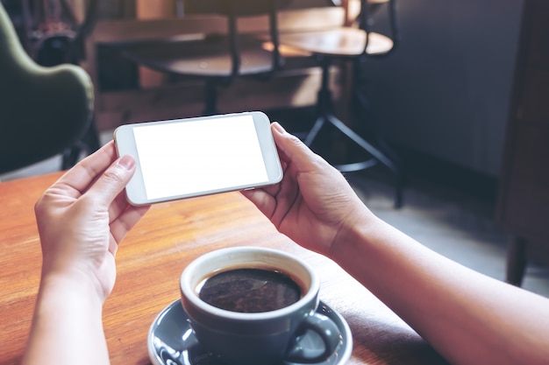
The phone's white frame at (139,181) — how long is it, in cm? Answer in JSON.
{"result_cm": 13.5}
What width must the gripper clear to close on the phone's white frame at (139,181), in cm? Answer in JSON.
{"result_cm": 6.7}
What's the biggest dimension of the white smartphone at (198,156), in cm? Answer in JSON.
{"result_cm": 13.7}
Give me the width of the white smartphone at (198,156), please. (Unit: cm) Answer in JSON.
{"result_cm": 6.8}
Measure how far the white smartphone at (198,156) and the phone's white frame at (139,181) are from each other. (Unit: cm) Answer in JSON.
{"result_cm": 6.1}
